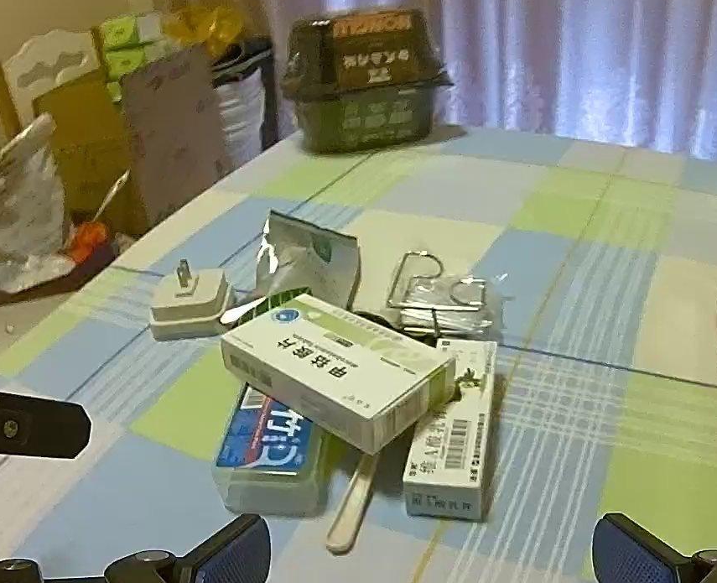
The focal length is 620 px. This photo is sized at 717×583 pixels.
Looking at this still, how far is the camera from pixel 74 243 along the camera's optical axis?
1.190 metres

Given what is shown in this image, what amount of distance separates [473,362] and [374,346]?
0.217 feet

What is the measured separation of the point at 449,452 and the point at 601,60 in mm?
1451

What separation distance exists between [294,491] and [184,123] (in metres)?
1.286

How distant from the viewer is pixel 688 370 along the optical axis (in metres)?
0.383

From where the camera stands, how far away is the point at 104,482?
35.1 centimetres

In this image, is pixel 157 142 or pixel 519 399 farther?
pixel 157 142

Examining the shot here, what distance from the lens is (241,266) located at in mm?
565

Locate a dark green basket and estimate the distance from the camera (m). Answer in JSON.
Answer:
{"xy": [363, 85], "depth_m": 0.722}

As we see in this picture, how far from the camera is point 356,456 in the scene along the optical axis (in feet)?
1.148

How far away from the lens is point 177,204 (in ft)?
4.693

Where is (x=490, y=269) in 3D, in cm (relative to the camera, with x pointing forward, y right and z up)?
(51.7, 10.9, 1.9)

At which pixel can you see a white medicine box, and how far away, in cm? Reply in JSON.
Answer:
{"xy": [338, 373], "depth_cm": 33.2}

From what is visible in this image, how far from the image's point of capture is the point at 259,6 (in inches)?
68.12

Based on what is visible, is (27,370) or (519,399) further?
(27,370)

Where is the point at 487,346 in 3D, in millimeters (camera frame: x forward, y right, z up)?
(390, 81, -34)

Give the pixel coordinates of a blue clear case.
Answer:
(272,453)

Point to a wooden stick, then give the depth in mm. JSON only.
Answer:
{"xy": [351, 505], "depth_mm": 318}

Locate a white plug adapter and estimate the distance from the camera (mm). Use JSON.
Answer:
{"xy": [188, 303], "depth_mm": 470}

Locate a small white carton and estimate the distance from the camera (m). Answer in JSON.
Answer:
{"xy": [451, 441], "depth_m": 0.319}

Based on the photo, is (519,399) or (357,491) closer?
(357,491)

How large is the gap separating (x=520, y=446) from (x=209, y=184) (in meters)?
1.370

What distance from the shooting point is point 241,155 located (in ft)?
5.629
